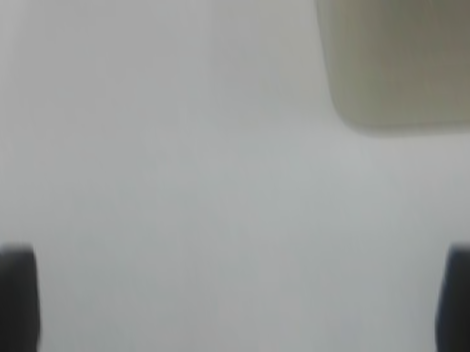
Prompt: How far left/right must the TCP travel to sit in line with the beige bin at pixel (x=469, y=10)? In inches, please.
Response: right: 4.9

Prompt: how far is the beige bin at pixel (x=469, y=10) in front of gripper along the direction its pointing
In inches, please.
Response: 9.1

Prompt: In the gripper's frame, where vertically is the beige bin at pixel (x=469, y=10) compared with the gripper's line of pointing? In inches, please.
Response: up: 0.4

